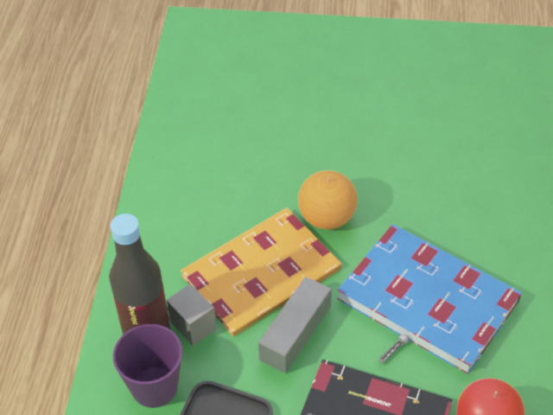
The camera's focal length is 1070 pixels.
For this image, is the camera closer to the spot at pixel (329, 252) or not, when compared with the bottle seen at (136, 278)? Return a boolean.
false
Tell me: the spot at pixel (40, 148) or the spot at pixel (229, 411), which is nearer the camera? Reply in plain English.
The spot at pixel (229, 411).
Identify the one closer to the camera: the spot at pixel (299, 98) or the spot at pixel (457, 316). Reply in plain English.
It looks like the spot at pixel (457, 316) is nearer.
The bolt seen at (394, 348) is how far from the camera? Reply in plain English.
The camera is 4 ft from the bolt seen at (394, 348).
